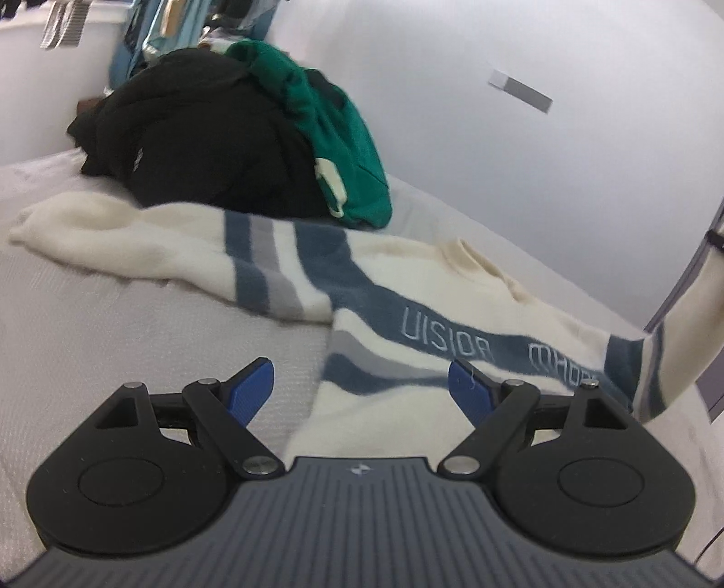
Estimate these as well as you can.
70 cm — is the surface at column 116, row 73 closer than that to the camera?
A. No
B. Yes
A
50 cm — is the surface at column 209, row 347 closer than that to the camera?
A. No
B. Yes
B
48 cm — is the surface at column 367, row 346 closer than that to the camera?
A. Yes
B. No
A
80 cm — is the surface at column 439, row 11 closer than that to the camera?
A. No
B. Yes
A
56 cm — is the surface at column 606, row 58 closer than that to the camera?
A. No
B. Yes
A
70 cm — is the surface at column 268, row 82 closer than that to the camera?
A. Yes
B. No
A
